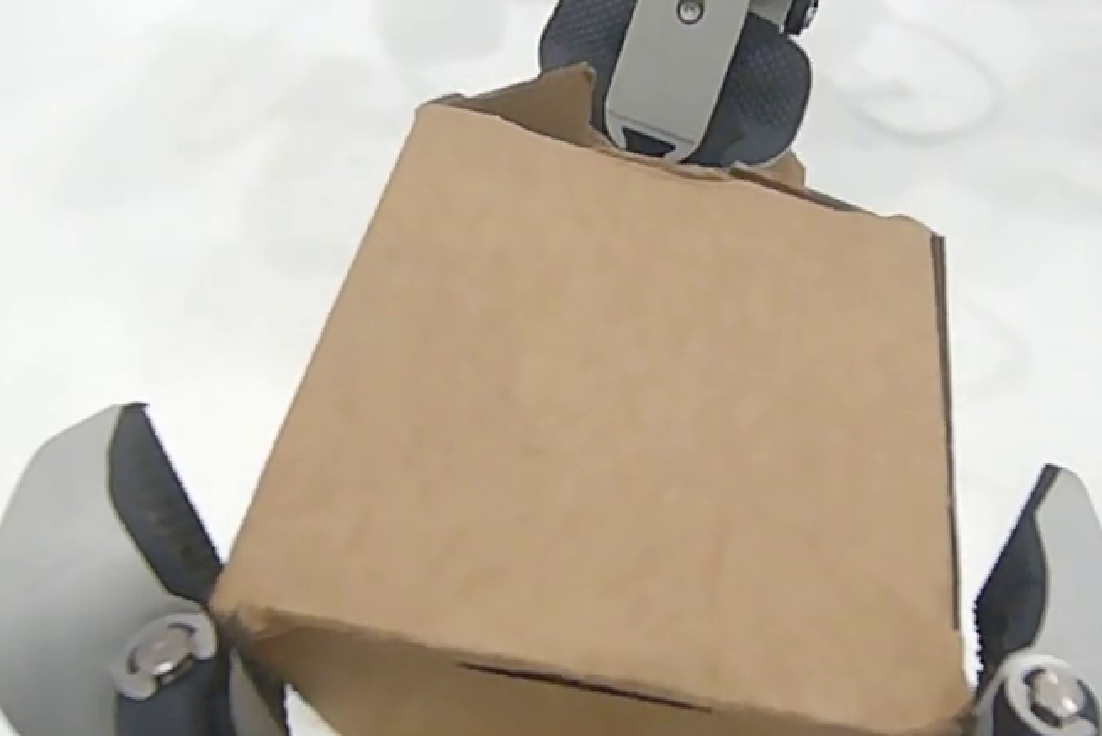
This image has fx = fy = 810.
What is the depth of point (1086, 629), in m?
0.093
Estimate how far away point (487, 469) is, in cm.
9.2
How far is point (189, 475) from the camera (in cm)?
17.0
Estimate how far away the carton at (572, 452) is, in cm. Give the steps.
Real size ≈ 8.2 cm
Edges: (316, 343), (957, 616)
Size in pixels = sqrt((957 - 316)^2 + (616 - 343)^2) = 697 px
Distance from the camera = focal length * real size / size in pixels = 810 * 8.2 / 697 = 9.5 cm
